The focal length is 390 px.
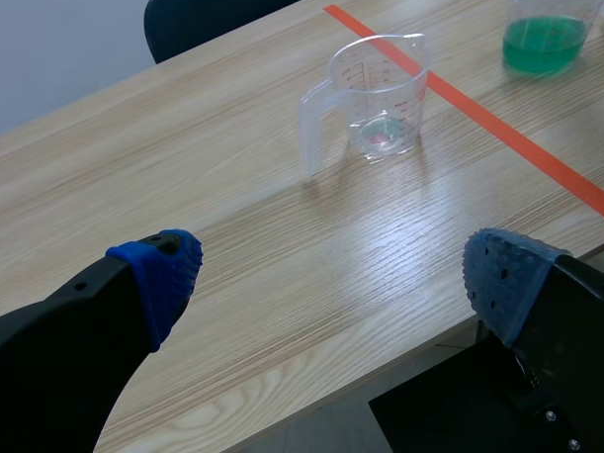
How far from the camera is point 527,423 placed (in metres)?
0.41

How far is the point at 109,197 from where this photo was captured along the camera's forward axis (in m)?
0.45

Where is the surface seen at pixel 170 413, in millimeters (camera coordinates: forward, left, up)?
(283, 97, -139)

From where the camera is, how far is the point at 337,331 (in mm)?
293

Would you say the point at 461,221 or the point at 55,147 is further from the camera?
the point at 55,147

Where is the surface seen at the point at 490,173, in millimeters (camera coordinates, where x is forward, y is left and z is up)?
(351, -171, 48)

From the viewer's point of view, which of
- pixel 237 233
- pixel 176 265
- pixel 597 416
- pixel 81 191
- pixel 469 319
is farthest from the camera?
pixel 81 191

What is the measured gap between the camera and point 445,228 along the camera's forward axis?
326 mm

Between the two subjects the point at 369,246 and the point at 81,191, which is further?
the point at 81,191

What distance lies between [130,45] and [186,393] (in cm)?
93.3

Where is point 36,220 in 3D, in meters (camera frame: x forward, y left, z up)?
(0.457, 0.316, 0.008)

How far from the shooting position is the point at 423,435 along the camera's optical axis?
43.5 cm

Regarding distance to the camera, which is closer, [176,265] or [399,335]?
[176,265]

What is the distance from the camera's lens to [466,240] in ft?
1.04

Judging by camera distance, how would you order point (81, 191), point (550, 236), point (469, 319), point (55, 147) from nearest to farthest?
point (469, 319), point (550, 236), point (81, 191), point (55, 147)

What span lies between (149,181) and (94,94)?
0.912 ft

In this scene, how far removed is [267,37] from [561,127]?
1.428 feet

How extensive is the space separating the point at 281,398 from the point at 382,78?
312mm

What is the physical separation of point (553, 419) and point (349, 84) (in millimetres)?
411

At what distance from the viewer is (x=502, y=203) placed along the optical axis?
329mm

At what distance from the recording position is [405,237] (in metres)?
0.33

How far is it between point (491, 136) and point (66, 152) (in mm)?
533

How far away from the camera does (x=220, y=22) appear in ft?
2.19
